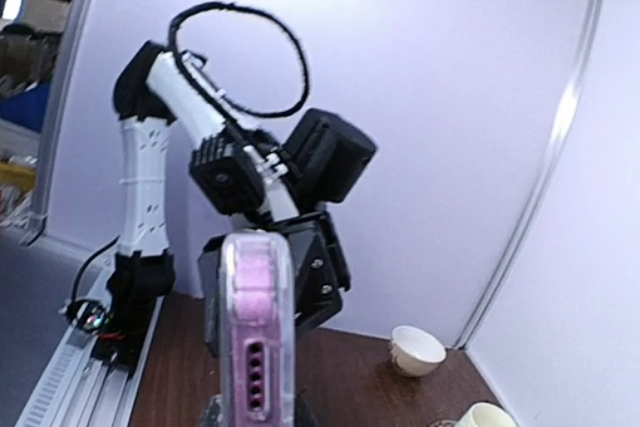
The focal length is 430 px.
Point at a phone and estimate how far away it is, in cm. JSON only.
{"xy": [257, 324], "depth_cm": 5.9}
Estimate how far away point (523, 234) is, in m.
0.850
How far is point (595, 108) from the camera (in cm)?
70.6
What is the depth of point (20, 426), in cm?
39.2
